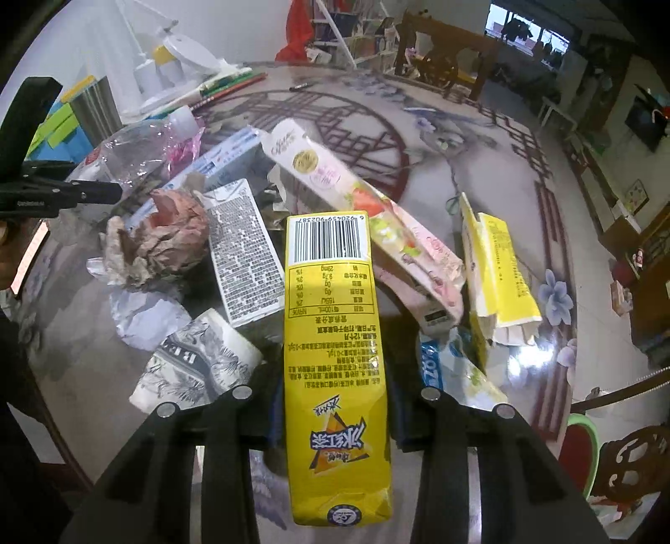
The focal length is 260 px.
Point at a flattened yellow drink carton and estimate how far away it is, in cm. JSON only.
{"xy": [331, 335], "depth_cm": 9.0}
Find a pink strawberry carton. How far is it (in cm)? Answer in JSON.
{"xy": [372, 203], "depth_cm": 13.4}
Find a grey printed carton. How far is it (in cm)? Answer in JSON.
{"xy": [243, 260], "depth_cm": 13.9}
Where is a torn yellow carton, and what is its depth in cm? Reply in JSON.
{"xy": [498, 272], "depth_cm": 14.9}
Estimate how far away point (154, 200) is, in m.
0.128
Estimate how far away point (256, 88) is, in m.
0.403
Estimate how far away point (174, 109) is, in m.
0.330
